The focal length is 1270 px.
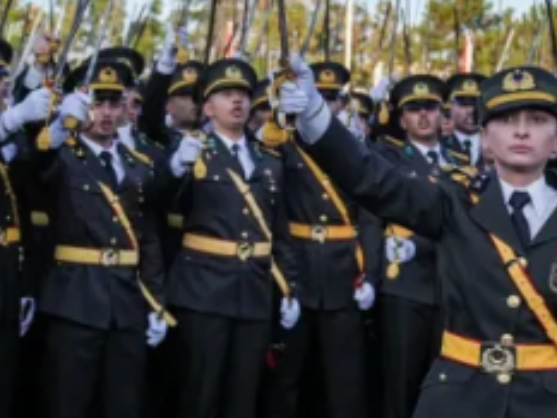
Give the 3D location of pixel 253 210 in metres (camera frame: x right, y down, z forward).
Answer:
(-0.16, 0.01, 8.26)

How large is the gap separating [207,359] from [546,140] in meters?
4.03

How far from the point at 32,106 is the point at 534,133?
3149 mm

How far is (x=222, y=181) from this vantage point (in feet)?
27.0

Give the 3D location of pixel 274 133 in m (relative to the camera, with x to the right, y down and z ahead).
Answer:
(-0.01, -0.25, 4.25)

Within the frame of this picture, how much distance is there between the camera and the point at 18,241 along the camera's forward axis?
776 centimetres

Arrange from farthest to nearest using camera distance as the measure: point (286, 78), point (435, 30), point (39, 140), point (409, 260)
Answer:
point (435, 30)
point (409, 260)
point (39, 140)
point (286, 78)

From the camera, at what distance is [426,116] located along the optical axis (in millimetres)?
9313

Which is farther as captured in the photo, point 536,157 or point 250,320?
point 250,320

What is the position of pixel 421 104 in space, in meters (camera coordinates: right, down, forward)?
(1.05, -0.77, 9.32)

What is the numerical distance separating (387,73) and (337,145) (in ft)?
24.4

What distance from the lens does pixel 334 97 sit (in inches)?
370

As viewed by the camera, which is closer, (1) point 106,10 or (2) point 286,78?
(2) point 286,78

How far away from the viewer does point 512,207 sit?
14.9ft

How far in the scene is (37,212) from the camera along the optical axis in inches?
327

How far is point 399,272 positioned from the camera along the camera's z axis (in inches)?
344

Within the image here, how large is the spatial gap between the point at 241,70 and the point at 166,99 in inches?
47.0

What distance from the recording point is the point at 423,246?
340 inches

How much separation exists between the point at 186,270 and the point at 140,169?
0.71 meters

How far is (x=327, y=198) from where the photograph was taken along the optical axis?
358 inches

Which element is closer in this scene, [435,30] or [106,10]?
[106,10]

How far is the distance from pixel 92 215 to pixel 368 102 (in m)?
4.00

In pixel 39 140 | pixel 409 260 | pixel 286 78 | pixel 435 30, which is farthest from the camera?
pixel 435 30
